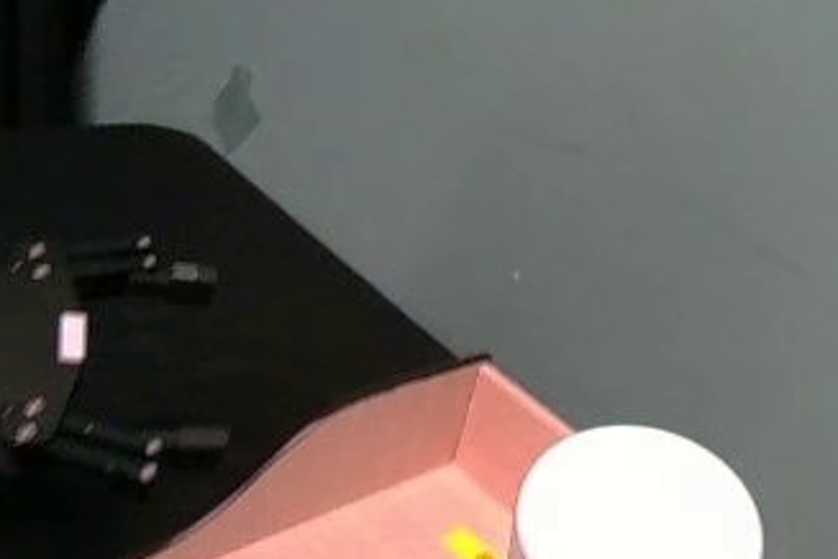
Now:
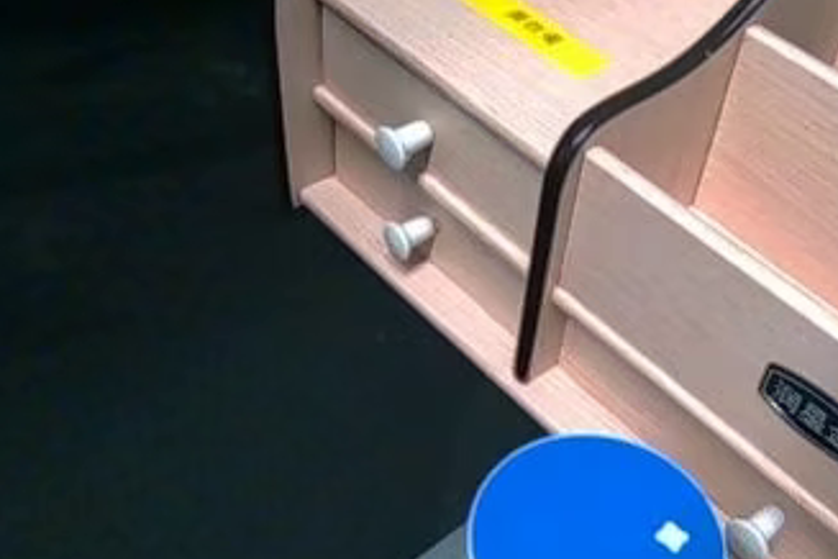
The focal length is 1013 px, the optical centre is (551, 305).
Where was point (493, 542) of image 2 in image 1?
out of view
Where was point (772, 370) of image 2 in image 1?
out of view
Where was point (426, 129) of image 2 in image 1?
out of view
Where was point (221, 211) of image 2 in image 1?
out of view
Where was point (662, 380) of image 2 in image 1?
out of view
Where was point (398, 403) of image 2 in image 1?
out of view
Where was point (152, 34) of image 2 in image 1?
out of view
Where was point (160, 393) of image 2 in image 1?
out of view
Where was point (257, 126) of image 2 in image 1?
out of view
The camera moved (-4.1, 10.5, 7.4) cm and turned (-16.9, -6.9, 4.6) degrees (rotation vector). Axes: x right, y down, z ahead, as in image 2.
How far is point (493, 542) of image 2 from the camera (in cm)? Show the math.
Same point in image 1: out of view, so can't triangulate
Depth by eye: about 20.4 cm
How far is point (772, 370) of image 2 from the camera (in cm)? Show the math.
Same point in image 1: out of view, so can't triangulate
Depth by eye: about 22.2 cm
